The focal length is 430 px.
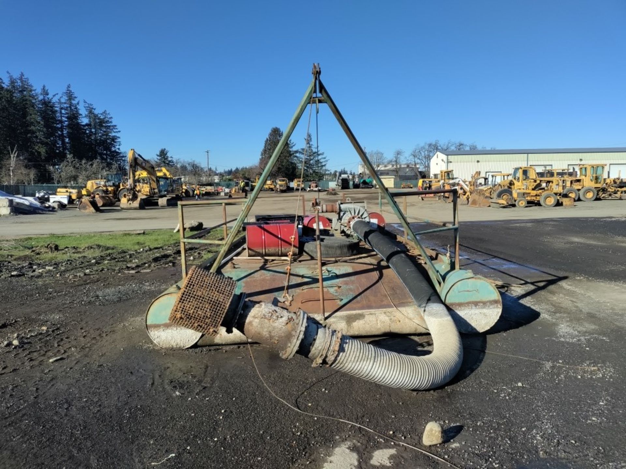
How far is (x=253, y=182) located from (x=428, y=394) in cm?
6700

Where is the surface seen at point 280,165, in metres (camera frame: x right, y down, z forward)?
(-5.75, -12.22, 75.38)

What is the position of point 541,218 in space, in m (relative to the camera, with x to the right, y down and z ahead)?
(10.50, -0.76, 19.58)

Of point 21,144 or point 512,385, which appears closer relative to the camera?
point 512,385

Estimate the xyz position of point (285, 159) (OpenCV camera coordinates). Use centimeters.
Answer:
(-480, -1331, 7500)

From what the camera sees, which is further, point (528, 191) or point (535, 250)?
point (528, 191)

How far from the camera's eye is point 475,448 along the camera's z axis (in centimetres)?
276

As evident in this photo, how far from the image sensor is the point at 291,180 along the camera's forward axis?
78.4m

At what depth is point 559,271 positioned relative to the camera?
829cm

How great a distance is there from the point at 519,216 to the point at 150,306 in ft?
66.3

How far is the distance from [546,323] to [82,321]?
5.96 meters

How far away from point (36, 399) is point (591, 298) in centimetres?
706

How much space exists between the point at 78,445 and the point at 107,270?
675 cm

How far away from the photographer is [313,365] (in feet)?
10.7

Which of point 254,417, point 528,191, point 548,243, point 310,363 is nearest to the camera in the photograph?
point 254,417

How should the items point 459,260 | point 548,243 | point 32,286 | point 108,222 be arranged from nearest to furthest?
point 32,286 → point 459,260 → point 548,243 → point 108,222

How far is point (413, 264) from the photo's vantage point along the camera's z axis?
18.0 feet

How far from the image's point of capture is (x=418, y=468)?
2.57 m

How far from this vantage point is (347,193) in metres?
46.1

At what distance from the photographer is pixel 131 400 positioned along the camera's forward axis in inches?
138

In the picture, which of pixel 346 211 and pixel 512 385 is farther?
pixel 346 211

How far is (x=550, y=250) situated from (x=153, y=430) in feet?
34.6

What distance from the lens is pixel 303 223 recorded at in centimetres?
780
